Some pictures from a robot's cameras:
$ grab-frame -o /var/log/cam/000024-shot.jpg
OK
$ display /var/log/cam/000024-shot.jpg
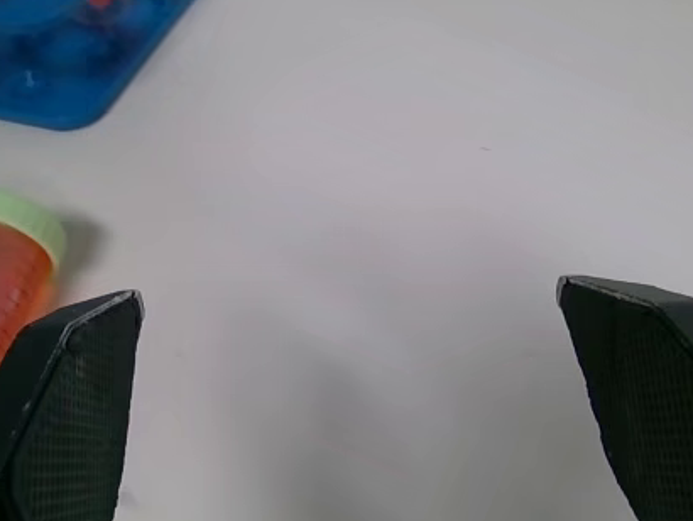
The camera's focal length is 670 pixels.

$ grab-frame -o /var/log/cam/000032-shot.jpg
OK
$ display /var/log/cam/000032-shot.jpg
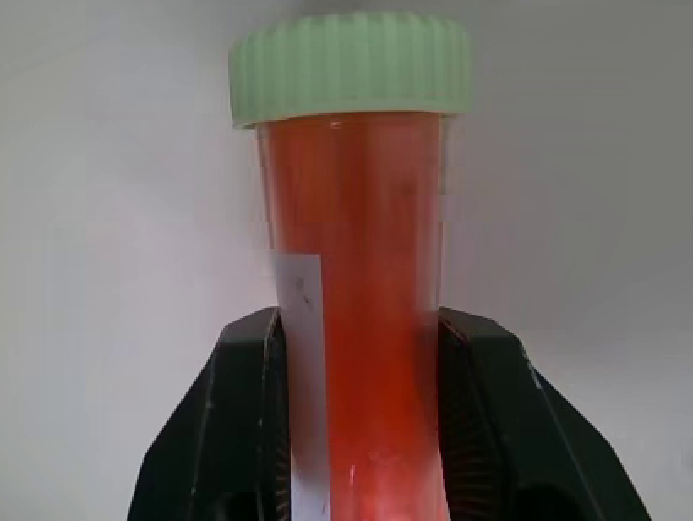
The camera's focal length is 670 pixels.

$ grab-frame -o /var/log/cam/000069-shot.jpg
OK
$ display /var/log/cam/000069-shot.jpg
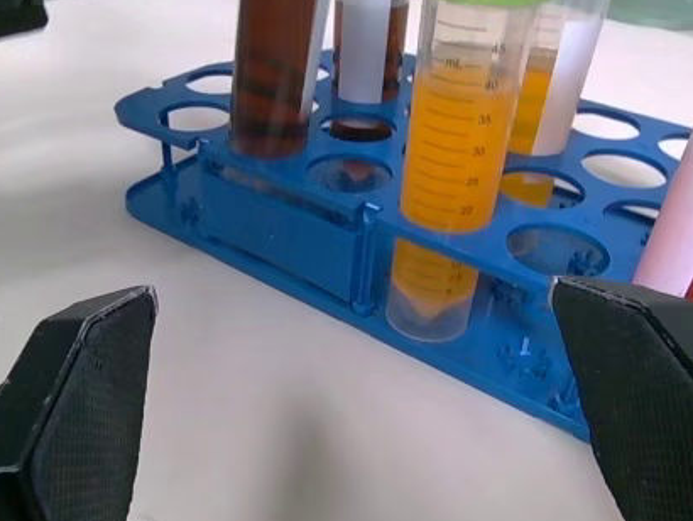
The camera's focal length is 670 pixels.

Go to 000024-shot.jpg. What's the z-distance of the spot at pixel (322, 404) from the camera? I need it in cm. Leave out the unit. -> 17.2
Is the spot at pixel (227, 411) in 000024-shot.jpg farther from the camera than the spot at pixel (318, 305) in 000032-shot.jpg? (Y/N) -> Y
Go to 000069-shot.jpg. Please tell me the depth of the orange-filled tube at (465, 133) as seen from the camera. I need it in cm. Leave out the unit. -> 17.4
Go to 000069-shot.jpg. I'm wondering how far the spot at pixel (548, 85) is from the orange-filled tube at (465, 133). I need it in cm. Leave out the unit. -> 7.4
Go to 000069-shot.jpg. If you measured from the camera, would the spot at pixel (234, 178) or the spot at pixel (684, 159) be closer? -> spot at pixel (684, 159)
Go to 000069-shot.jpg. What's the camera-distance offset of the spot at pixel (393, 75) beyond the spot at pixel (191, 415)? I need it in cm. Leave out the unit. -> 8.2
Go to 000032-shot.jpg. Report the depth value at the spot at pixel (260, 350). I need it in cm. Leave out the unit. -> 8.5
